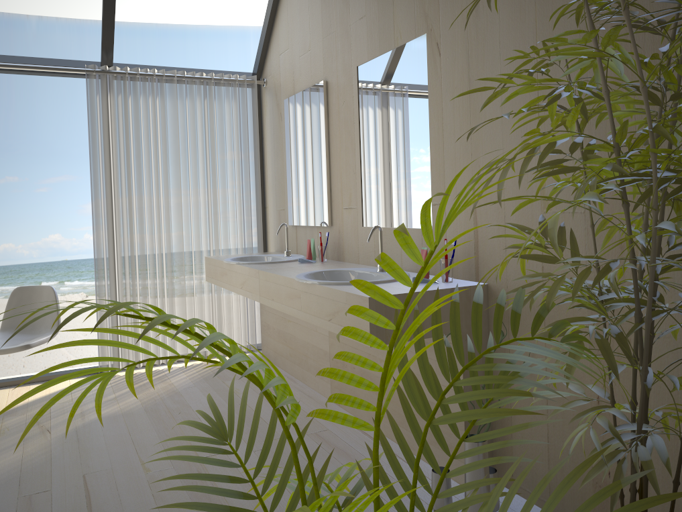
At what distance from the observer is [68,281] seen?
13.4 m

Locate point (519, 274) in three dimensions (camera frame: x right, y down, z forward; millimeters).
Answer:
(648, 67, 2164)

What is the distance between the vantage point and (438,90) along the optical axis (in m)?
2.51

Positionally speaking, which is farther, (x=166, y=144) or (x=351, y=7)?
(x=166, y=144)

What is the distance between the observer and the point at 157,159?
4.11m

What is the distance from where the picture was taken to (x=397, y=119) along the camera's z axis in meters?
2.83

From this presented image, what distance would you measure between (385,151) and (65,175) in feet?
39.9

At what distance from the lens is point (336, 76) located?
336 centimetres

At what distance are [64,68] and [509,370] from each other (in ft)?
12.7

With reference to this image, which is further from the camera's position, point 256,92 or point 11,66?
point 256,92

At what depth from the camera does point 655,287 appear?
1132 mm

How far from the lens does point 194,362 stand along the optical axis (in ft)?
14.3

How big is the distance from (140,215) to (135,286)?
0.49 metres

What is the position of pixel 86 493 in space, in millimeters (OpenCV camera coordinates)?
(-1002, 934, 2401)

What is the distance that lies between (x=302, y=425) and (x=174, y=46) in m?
12.7

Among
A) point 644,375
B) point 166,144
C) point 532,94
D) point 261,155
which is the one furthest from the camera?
point 261,155

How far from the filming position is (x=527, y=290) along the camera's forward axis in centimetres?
213

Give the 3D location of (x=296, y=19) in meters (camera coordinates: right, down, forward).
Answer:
(-0.30, -1.56, 3.84)

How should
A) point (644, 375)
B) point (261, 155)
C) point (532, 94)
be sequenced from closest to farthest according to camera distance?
point (644, 375), point (532, 94), point (261, 155)

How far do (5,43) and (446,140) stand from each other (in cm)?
1330

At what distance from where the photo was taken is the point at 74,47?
13.1 m

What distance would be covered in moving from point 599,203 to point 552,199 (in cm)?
21

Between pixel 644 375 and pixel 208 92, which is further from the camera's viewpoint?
pixel 208 92
